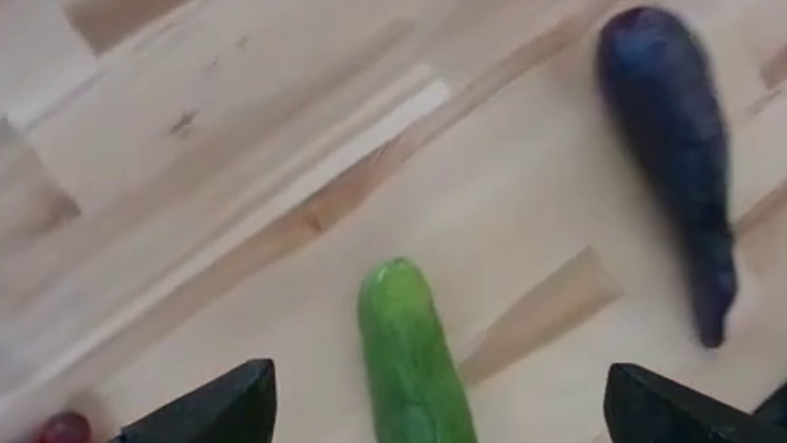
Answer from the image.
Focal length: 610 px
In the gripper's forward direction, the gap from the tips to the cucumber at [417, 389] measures 11.6 cm.
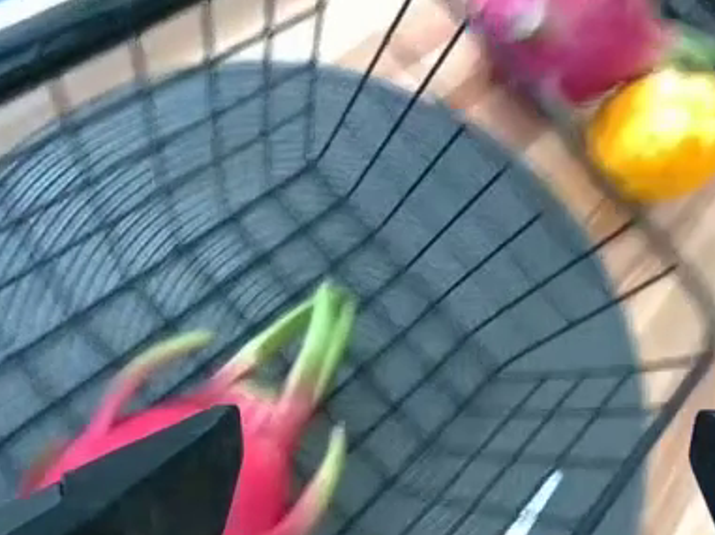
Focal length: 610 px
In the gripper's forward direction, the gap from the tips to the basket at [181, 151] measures 22.6 cm.
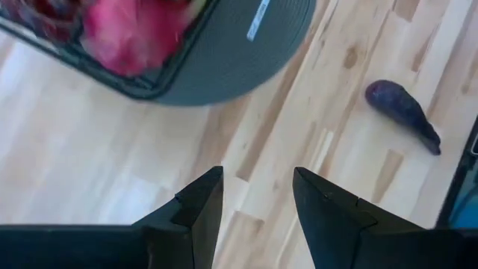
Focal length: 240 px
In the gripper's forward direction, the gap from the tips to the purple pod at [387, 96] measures 23.3 cm.
